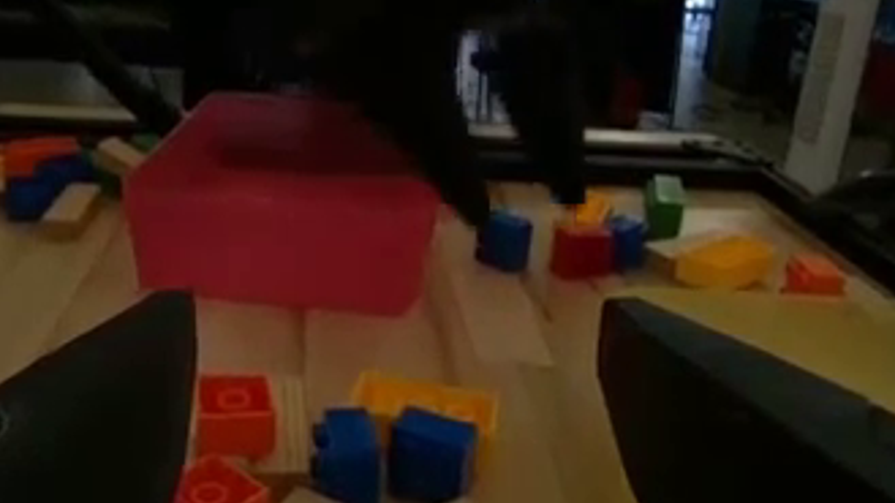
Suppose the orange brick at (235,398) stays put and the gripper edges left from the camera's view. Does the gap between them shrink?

yes

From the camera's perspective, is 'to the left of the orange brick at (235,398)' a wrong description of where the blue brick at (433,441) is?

yes

